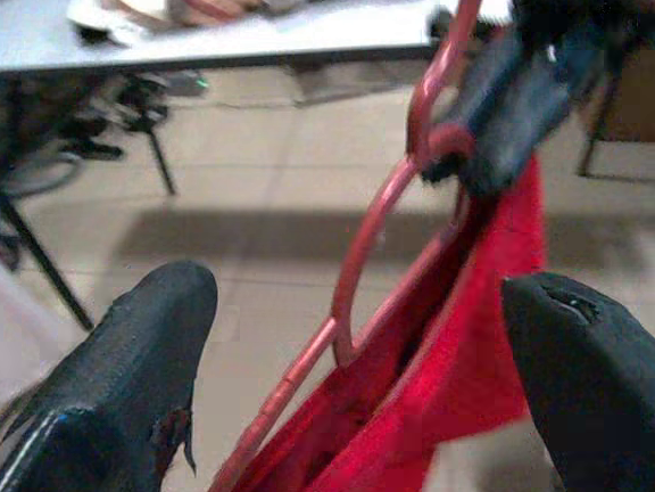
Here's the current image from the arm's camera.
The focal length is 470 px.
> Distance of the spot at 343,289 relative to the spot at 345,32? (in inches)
It comes to 21.1 in.
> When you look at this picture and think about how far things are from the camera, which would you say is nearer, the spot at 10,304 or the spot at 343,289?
The closer one is the spot at 343,289.
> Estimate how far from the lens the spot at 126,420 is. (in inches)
The spot at 126,420 sits about 2.4 in away.
